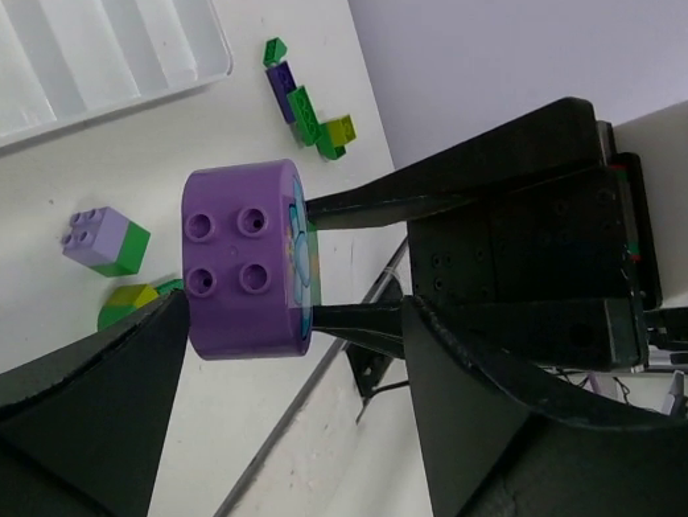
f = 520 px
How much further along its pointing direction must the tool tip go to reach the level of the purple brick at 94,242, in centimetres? 12.0 centimetres from the fingertips.
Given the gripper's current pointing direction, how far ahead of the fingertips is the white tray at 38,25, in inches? The white tray at 38,25 is 9.0 inches ahead.
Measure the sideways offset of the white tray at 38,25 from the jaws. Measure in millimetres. Maybe 173 millimetres left.
